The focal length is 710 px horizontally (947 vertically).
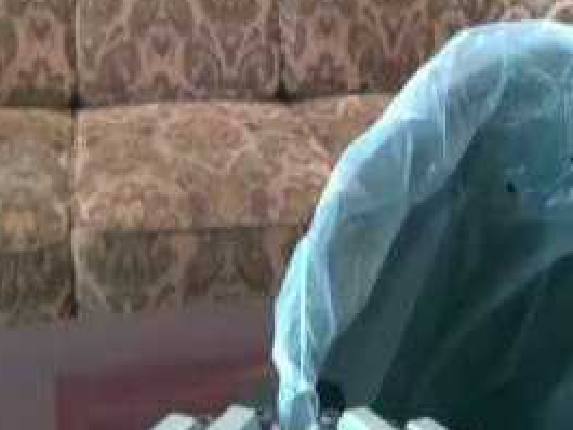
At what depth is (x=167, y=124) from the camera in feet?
5.326

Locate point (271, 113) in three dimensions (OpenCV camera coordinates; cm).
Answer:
(-4.3, -19.4, 175.4)

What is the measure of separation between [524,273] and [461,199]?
0.128ft

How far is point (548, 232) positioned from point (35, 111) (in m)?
1.579

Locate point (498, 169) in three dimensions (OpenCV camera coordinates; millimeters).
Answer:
(84, -14, 286)

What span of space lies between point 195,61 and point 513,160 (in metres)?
1.578

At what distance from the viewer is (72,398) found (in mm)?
799

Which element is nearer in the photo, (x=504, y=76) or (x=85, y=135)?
(x=504, y=76)

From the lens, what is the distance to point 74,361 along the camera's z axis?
85.2cm

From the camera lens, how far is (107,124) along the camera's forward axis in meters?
1.630

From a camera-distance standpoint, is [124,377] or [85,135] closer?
[124,377]

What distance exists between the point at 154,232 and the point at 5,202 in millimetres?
280

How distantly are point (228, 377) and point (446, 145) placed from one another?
0.616m

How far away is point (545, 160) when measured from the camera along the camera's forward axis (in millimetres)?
282

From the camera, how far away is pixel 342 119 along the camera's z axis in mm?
1748

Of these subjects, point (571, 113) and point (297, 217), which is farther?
point (297, 217)

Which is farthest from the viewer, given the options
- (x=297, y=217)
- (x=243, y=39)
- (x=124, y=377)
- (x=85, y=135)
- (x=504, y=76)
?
(x=243, y=39)

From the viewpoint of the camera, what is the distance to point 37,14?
66.33 inches

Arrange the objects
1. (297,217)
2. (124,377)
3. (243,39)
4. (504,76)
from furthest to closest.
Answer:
(243,39), (297,217), (124,377), (504,76)

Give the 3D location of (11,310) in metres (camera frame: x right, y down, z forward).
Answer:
(-0.488, 0.124, 1.228)

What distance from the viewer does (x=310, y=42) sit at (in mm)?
1867

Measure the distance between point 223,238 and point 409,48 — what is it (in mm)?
865

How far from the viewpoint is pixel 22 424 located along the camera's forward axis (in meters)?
0.757
